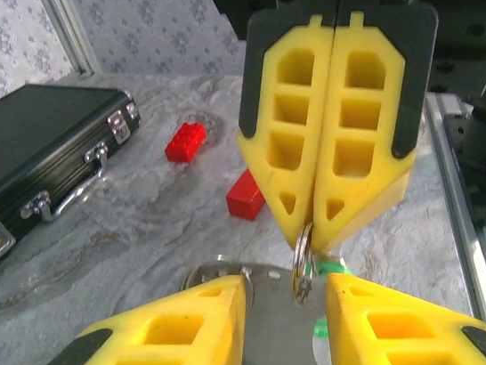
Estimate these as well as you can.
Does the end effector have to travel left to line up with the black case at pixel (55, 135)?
yes
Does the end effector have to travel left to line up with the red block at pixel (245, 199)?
yes
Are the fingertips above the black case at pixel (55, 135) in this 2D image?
no
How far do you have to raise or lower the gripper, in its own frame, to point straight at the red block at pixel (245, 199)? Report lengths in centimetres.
down by 11.7 cm
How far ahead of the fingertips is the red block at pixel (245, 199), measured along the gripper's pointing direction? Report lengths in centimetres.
roughly 23.8 cm
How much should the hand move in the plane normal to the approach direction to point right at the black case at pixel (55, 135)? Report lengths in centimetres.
left by 26.7 cm / down by 7.5 cm
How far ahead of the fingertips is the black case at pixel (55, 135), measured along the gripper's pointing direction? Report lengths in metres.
roughly 0.309 m
